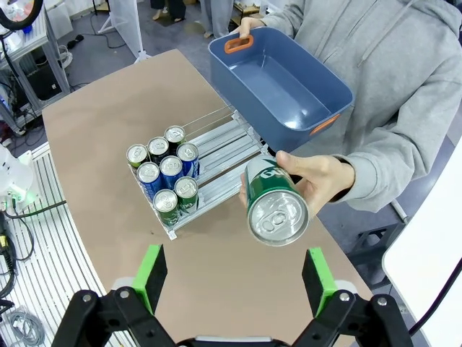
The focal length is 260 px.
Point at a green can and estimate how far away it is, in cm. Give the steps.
Position in the image: (166, 202)
Opposite edges: (157, 212), (177, 203)
Apparent size = sqrt((177 - 157)^2 + (212 - 203)^2) = 22 px
True size ≈ 4.7 cm
Depth = focal length * true size / apparent size = 260 * 4.7 / 22 = 55.5 cm
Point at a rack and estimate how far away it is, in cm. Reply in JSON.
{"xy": [227, 142], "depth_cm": 78.1}
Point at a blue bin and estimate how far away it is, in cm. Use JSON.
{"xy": [289, 97], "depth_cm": 57.2}
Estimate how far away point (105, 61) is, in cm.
203.3
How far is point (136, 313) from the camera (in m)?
0.08
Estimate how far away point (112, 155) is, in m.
0.72
